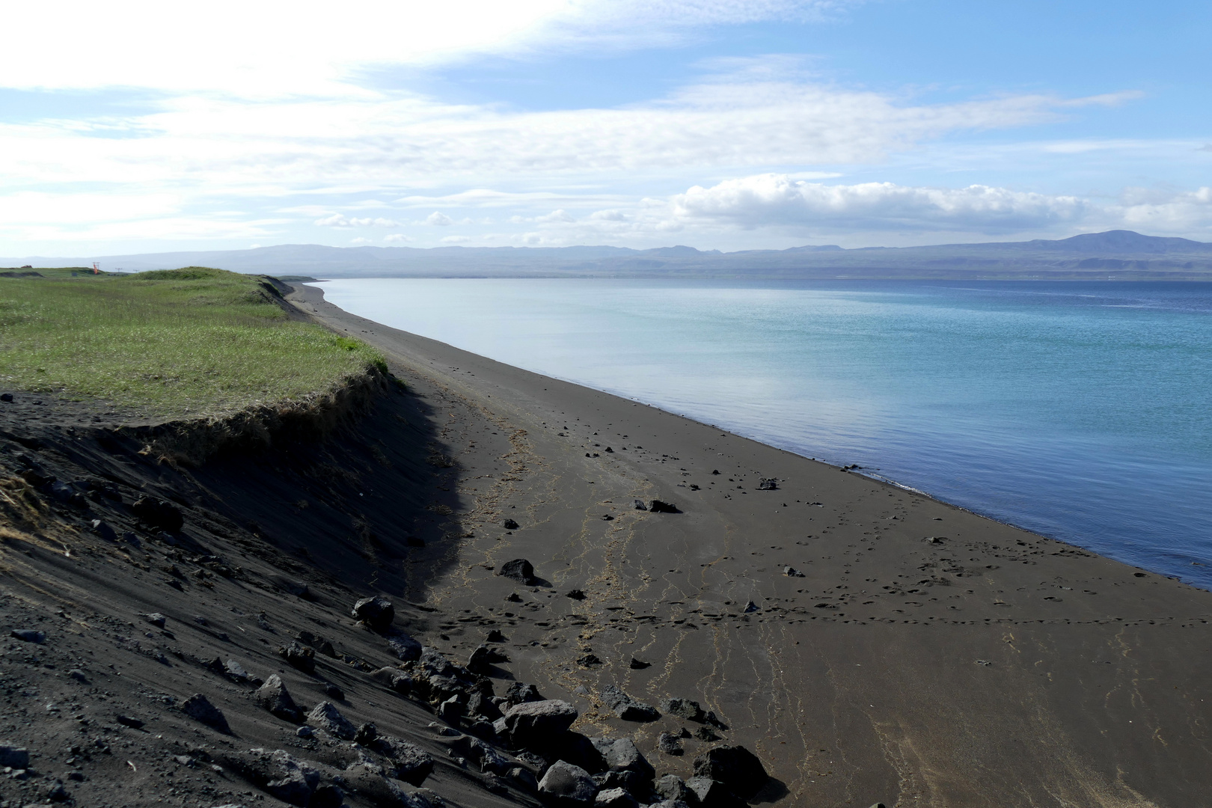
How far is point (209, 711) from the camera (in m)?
4.219
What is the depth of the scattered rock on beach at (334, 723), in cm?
491.8
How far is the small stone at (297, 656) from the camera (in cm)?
596.5
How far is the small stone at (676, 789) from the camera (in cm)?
591.8
